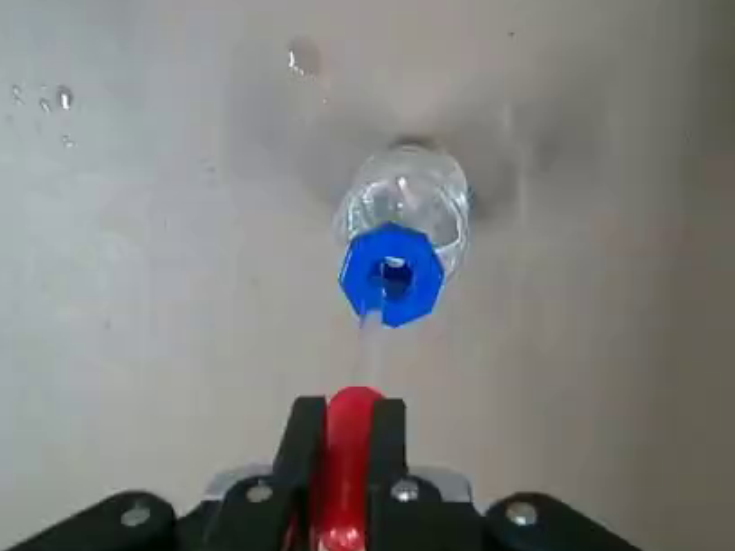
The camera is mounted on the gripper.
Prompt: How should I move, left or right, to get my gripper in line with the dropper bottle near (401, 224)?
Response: right

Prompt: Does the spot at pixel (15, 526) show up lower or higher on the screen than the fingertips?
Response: lower

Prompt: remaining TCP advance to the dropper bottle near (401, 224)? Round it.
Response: around 10 cm

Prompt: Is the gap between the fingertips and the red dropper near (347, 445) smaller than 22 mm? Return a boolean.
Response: true

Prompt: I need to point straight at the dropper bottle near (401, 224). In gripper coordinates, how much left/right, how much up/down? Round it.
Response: 1 cm to the right, 3 cm up

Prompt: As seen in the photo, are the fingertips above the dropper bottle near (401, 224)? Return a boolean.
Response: false

